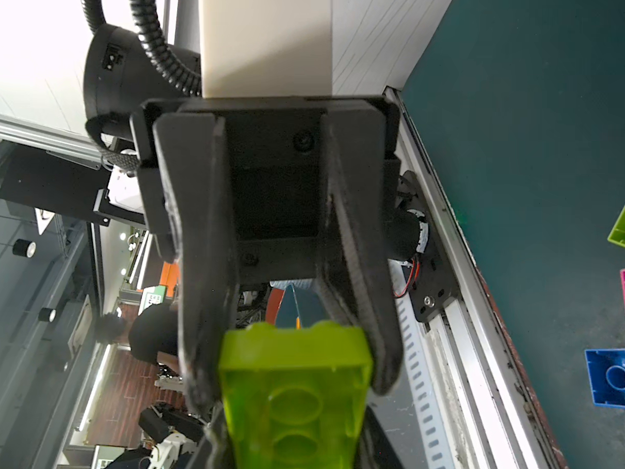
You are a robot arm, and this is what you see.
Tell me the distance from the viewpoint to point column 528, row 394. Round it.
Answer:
29 cm
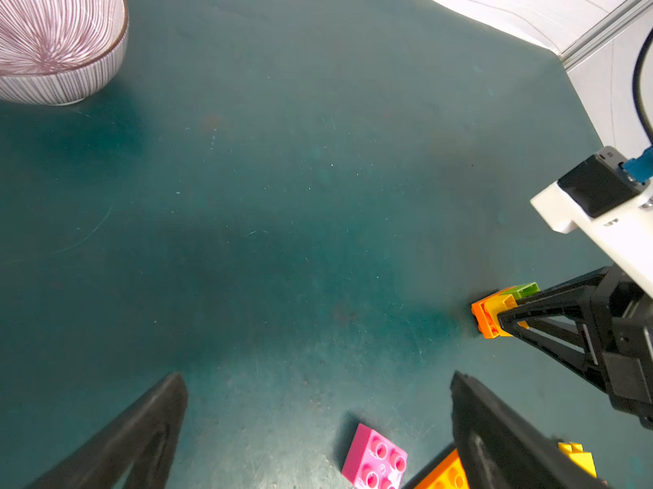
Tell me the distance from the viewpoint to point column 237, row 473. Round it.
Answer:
16 cm
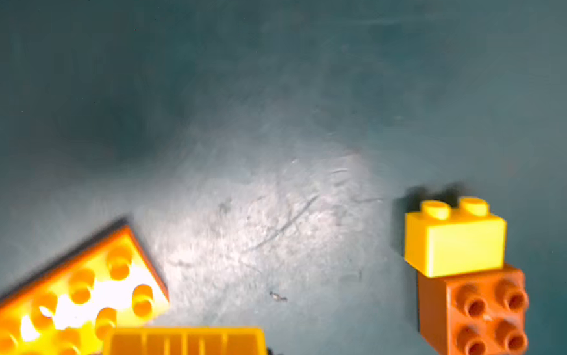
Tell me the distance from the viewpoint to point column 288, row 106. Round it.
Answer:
17 cm
